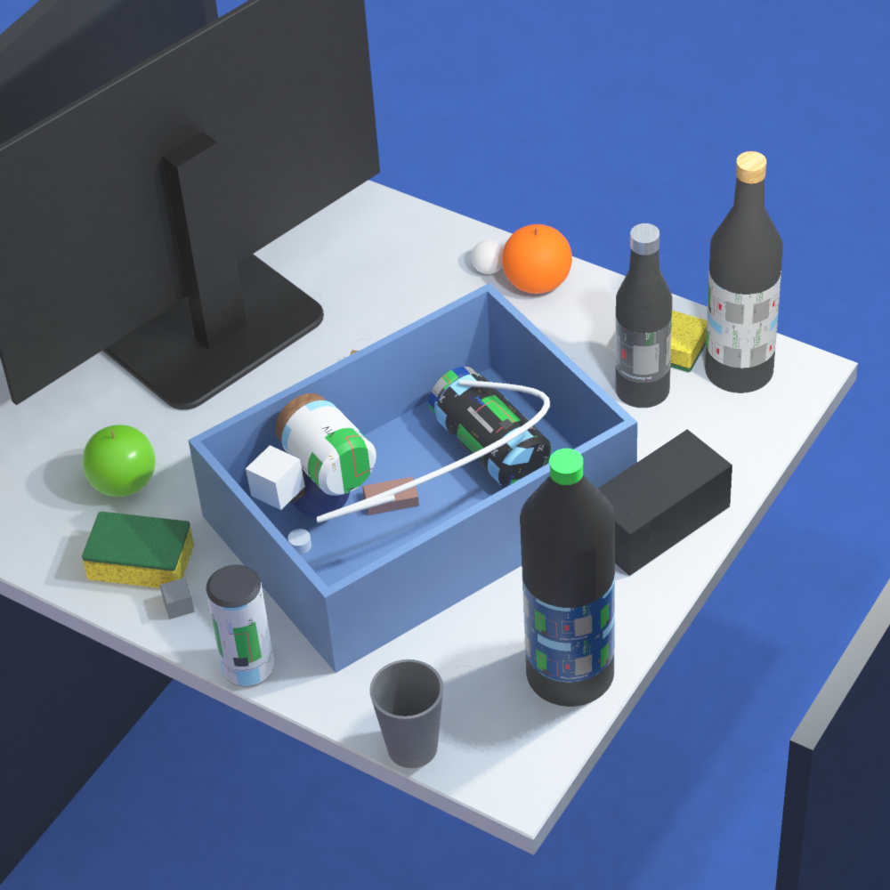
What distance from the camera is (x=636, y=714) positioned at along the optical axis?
3.289 metres

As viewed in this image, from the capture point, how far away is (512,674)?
92.88 inches

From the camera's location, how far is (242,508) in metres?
2.381

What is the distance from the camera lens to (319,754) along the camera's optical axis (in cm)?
327.0

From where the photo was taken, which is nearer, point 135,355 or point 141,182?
point 141,182

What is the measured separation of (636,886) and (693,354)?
0.833 metres

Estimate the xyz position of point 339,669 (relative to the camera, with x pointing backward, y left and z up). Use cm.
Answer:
(-237.1, 10.5, -22.5)

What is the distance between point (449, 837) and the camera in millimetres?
3168

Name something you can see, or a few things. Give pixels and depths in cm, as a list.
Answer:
- sponge (137, 549): 244.4 cm
- jar (325, 444): 239.5 cm

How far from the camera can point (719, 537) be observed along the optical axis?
2.466m

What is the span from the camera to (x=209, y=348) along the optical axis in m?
2.676

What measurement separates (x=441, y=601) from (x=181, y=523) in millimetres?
288

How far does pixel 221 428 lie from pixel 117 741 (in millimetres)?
979

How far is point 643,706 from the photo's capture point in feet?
10.818

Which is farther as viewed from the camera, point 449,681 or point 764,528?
point 764,528

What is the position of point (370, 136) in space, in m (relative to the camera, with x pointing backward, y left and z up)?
(-2.720, 0.085, 0.354)

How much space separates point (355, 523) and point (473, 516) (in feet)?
0.641

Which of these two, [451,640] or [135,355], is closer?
[451,640]
